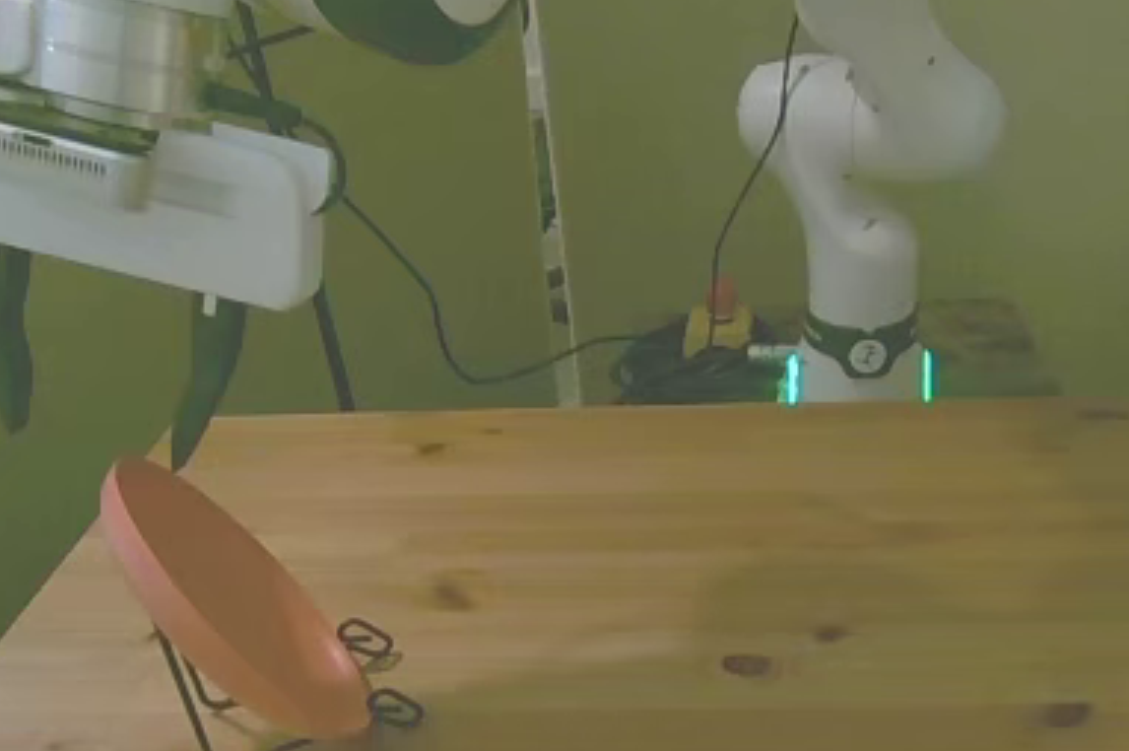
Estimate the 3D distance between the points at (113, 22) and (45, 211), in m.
0.103
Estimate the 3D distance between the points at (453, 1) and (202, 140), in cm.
13.3
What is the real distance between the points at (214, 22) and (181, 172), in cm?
6.9
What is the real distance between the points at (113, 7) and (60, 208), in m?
0.103
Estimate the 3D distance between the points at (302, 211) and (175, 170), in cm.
6.0
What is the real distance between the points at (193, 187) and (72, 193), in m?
0.057
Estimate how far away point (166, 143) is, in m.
0.529
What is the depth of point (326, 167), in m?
0.544
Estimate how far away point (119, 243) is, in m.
0.546
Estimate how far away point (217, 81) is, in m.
0.538
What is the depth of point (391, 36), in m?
0.517
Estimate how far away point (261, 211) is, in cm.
53.8
